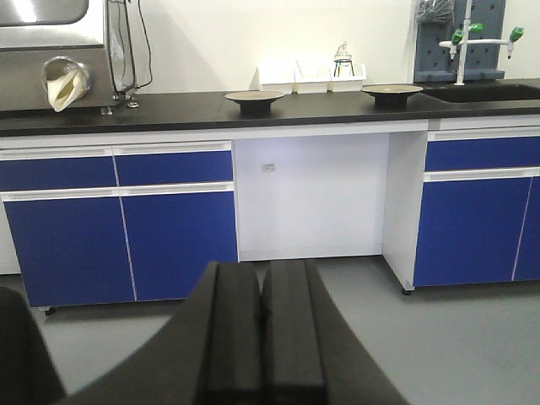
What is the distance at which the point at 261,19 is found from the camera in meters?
1.95

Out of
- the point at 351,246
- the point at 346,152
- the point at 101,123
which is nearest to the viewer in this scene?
the point at 101,123

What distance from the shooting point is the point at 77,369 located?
1.37 meters

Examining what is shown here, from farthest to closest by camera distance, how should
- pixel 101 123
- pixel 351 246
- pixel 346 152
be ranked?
pixel 351 246
pixel 346 152
pixel 101 123

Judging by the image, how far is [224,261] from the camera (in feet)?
5.02

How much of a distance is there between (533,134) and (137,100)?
4.986 ft

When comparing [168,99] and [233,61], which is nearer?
[168,99]

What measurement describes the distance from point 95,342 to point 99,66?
38.38 inches

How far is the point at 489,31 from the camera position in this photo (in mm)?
1957

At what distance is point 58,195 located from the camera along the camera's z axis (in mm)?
1438

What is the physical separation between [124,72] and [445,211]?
1388 millimetres

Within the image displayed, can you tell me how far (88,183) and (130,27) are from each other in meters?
0.88

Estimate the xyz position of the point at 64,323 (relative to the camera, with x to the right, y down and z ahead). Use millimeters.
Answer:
(-747, 534, 1607)

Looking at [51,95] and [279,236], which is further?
[279,236]

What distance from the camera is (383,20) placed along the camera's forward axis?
1970 millimetres

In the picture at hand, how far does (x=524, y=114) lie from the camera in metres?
1.38

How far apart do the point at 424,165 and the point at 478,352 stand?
642mm

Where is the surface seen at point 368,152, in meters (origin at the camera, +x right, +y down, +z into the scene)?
(0.467, -0.137, 1.798)

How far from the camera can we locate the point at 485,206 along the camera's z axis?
151.3 centimetres

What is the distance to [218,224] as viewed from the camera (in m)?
1.50

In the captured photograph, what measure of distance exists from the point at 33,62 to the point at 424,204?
1.44m

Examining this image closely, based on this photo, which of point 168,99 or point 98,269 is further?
point 168,99

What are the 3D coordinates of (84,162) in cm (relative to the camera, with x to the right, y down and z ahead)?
(-58.6, -7.3, 140.1)
